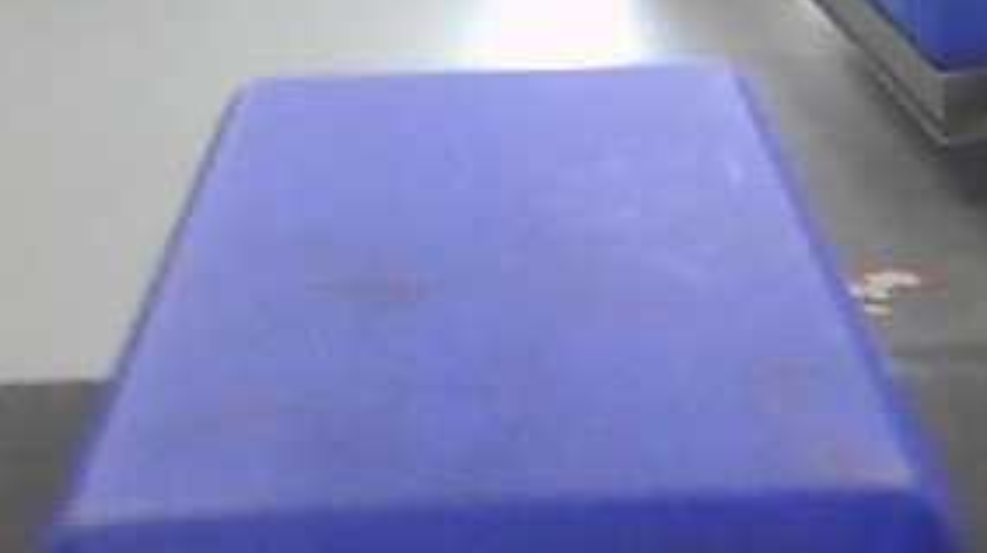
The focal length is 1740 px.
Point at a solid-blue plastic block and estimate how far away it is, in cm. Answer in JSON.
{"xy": [505, 540], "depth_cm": 7.2}
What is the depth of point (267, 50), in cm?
271.9
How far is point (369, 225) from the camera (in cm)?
9.4
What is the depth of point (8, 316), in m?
1.932
